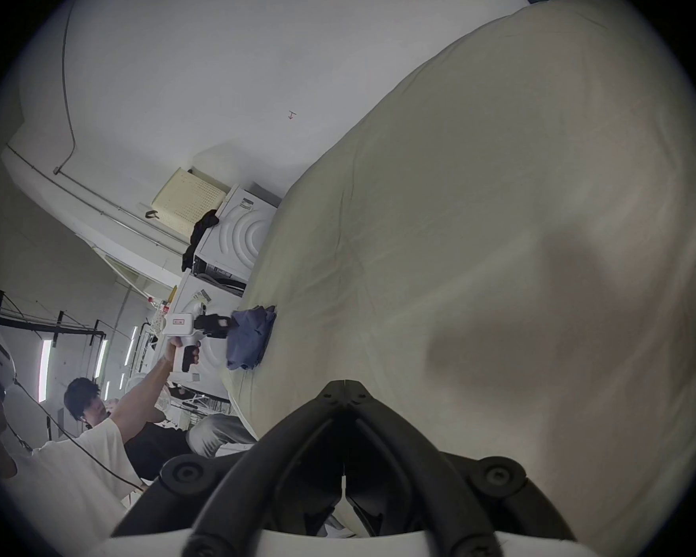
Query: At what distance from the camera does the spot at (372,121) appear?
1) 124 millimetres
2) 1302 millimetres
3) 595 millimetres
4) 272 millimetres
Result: 3)
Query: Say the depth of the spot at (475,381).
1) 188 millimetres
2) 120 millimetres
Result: 2)
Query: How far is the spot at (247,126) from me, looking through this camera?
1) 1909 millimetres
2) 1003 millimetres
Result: 2)
